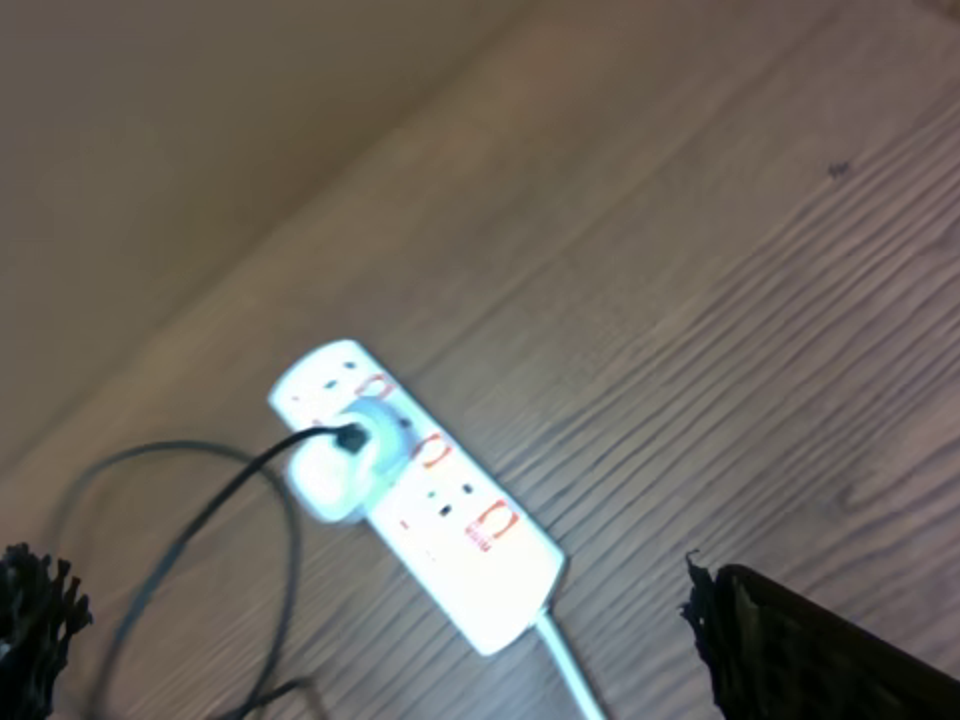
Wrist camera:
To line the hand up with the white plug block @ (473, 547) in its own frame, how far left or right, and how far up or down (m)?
right by 0.041m / down by 0.167m

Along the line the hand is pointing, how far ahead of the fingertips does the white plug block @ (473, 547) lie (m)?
0.205m

